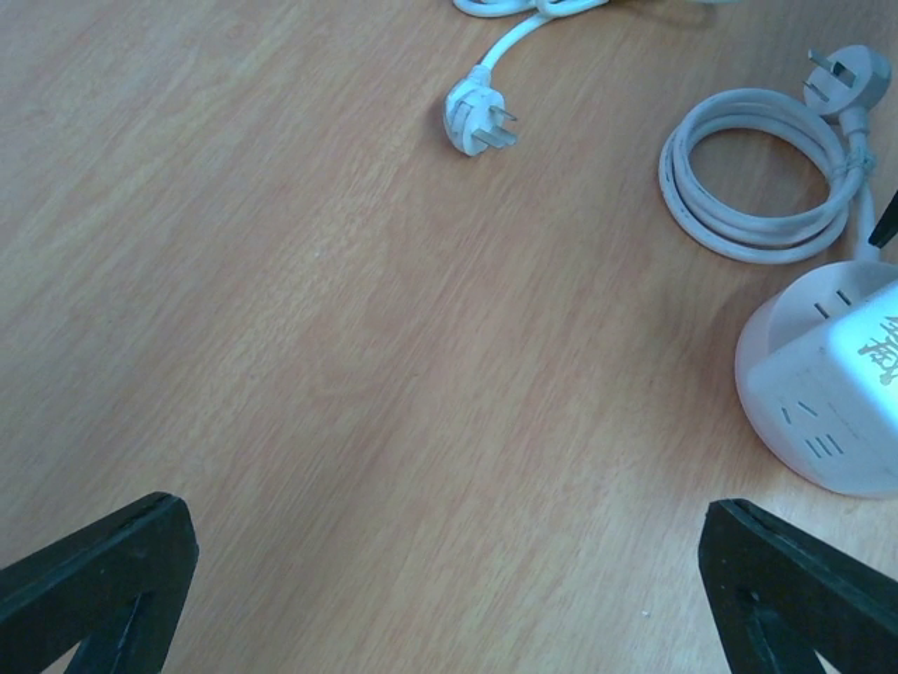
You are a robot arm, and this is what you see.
**Question:** How far do the fingertips need to slide left or right to match up with the plug at (x=474, y=115)? A rough figure will do.
**Answer:** For the plug at (x=474, y=115): 1 centimeter to the right.

**Question:** How much approach distance remains between the fingertips and the plug at (x=474, y=115)? A rough figure will do.
**Answer:** Estimated 23 centimeters.

**Question:** How big a vertical shift, in the gripper frame, aims the gripper at the plug at (x=474, y=115)? A rough figure will do.
**Answer:** That's 5 centimeters up, gripper frame.

